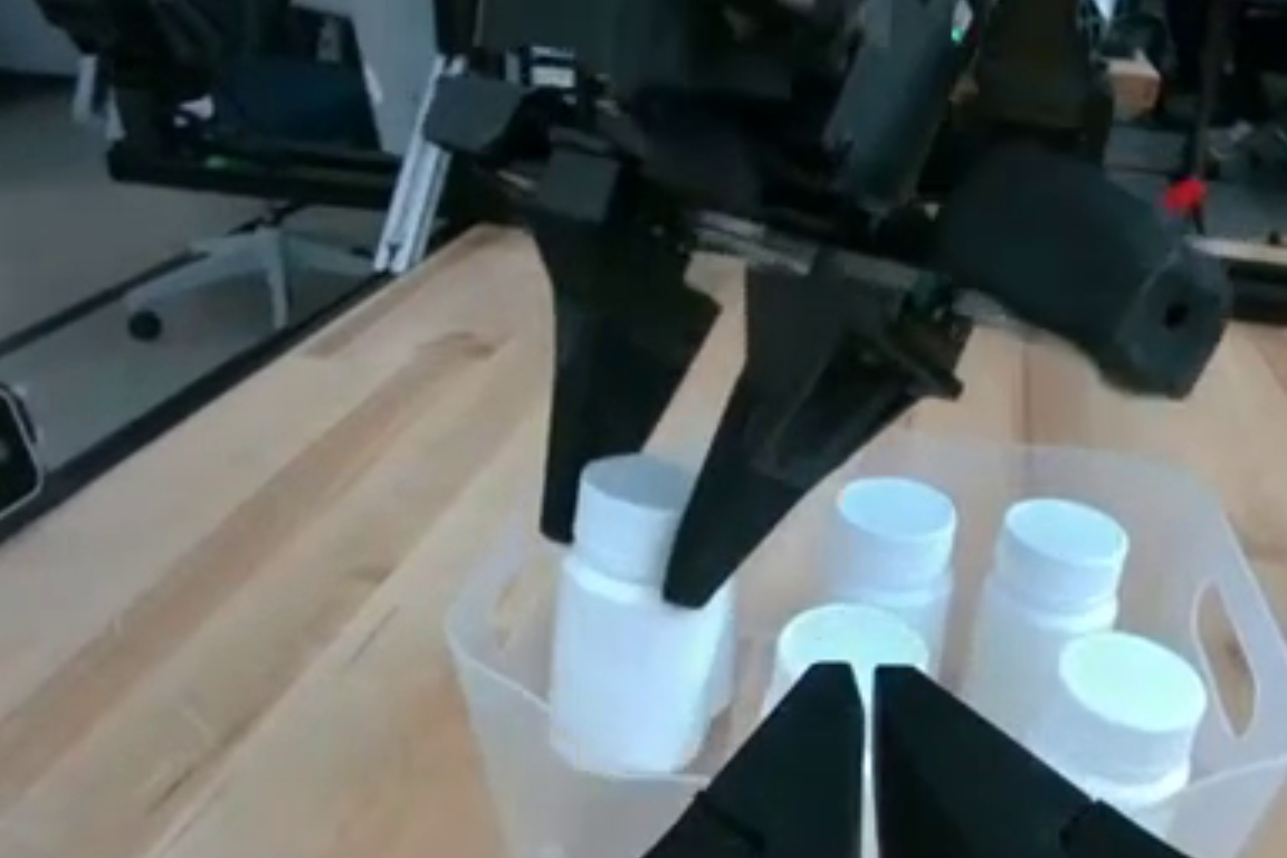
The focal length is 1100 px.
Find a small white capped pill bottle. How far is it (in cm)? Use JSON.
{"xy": [618, 628], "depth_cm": 24.2}
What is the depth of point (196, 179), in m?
0.782
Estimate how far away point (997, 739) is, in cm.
8.7
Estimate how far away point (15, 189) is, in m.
3.323
